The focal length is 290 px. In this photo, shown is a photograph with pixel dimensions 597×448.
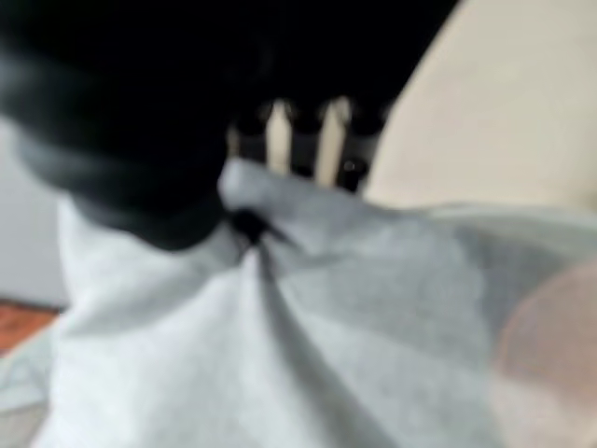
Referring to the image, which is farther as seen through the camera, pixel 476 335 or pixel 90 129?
pixel 476 335

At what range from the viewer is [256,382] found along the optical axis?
100 mm

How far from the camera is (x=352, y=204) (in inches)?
3.95

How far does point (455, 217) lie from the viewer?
4.22 inches

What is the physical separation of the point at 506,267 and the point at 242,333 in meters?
0.092

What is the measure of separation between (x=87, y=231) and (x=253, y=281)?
0.272 feet

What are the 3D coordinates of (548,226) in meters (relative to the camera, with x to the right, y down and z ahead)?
(0.096, -0.004, 0.107)

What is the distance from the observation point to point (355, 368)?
9.6 centimetres

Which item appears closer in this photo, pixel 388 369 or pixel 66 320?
pixel 388 369

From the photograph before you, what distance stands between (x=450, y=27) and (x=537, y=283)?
0.233 metres

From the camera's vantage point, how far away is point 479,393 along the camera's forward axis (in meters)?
0.089

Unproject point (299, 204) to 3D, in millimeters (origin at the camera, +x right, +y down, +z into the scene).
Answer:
(5, -12, 103)

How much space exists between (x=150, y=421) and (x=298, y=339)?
0.200 feet

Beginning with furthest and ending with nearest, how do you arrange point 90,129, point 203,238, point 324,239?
point 324,239, point 203,238, point 90,129

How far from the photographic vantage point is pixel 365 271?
0.338 feet

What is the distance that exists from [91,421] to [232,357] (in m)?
0.069

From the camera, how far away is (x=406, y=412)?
0.090m

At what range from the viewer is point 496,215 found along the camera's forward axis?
4.35 inches

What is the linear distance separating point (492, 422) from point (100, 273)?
0.150 metres

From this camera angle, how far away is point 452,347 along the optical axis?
0.306 feet

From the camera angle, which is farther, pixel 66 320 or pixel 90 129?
pixel 66 320

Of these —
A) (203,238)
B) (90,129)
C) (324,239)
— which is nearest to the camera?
(90,129)

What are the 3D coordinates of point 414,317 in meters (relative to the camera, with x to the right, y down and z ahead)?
(0.043, 0.026, 0.097)
